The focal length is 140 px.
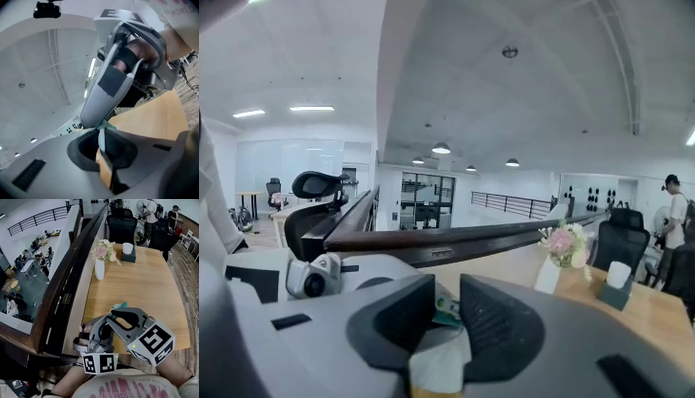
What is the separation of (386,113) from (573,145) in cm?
581.3

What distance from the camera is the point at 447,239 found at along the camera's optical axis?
0.375 metres

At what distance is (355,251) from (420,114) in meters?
4.910

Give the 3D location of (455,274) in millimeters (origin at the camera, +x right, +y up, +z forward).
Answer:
(17, -172, 304)

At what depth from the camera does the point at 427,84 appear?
2.879 meters

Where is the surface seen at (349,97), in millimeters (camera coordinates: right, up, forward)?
(-2741, 2909, 3122)

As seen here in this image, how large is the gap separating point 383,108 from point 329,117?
373.8 centimetres

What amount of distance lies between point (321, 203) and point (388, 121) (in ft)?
6.987

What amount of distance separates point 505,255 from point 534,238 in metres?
0.159

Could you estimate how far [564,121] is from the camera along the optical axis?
3.311 meters

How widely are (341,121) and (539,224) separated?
566.5cm

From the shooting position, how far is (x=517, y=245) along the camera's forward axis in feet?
1.303

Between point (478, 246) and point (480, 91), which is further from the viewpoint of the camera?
point (480, 91)

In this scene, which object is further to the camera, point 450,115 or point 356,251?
point 450,115

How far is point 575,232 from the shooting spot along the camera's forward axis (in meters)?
0.355

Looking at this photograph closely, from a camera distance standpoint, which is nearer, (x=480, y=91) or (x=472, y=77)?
(x=472, y=77)

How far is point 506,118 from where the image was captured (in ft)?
13.113

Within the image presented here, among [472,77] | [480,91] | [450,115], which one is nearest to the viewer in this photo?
[472,77]

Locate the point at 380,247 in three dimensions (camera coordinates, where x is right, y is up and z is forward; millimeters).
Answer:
(-148, -109, 296)

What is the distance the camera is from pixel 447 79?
2696mm

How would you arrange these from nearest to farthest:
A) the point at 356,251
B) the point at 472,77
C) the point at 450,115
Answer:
the point at 356,251, the point at 472,77, the point at 450,115

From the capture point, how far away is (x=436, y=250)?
0.320 m

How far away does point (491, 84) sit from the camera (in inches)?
105.64
